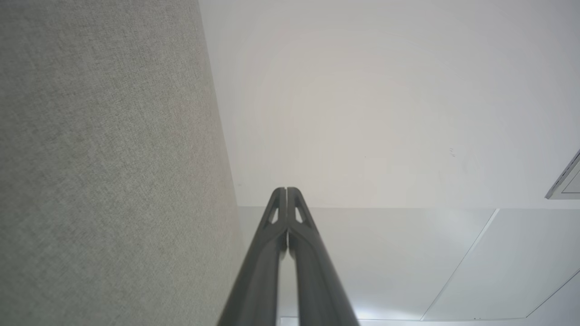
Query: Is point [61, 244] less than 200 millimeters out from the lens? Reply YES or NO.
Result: YES
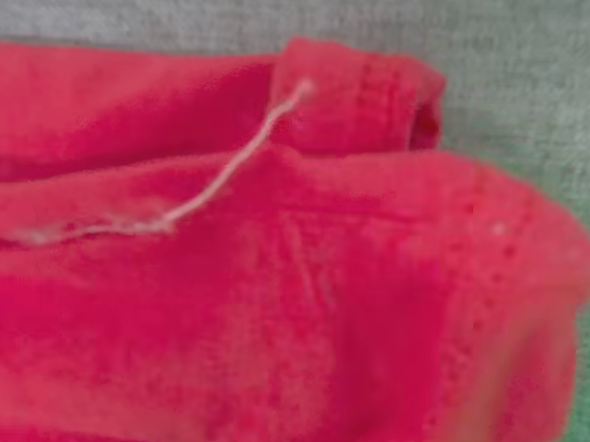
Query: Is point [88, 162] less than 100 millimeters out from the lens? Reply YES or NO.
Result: YES
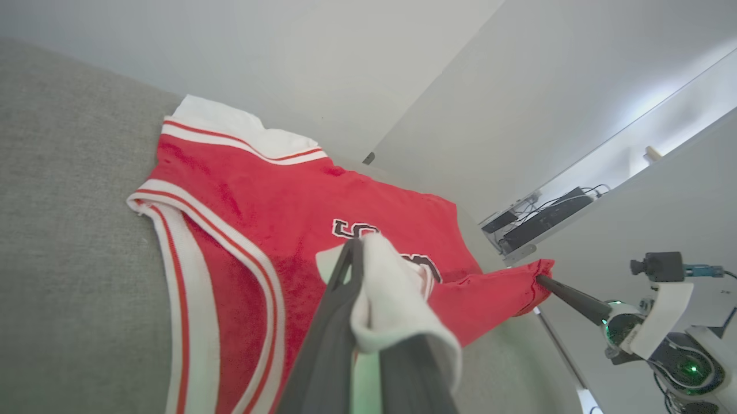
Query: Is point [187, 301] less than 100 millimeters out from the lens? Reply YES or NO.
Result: NO
